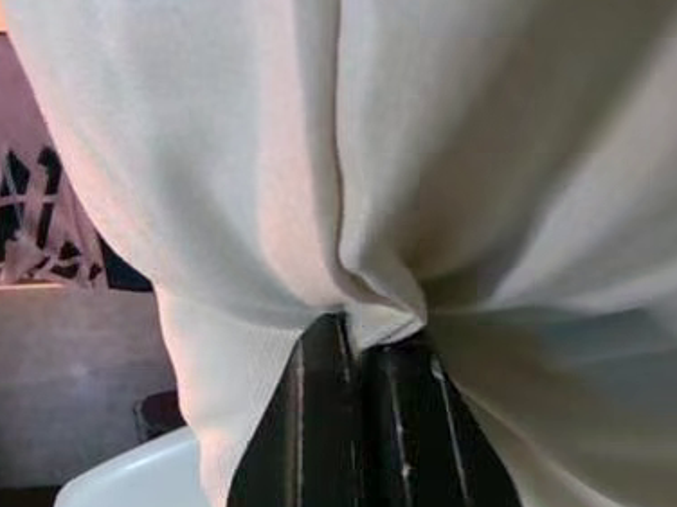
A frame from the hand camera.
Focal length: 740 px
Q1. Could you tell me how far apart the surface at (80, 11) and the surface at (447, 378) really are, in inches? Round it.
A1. approximately 2 inches

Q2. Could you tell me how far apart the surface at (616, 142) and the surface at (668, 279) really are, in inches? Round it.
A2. approximately 1 inch

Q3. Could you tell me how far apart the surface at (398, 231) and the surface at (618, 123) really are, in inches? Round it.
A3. approximately 1 inch

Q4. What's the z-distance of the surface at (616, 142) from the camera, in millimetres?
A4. approximately 77 millimetres

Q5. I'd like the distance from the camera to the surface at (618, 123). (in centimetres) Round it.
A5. approximately 8 centimetres

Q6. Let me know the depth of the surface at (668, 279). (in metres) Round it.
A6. approximately 0.09 metres

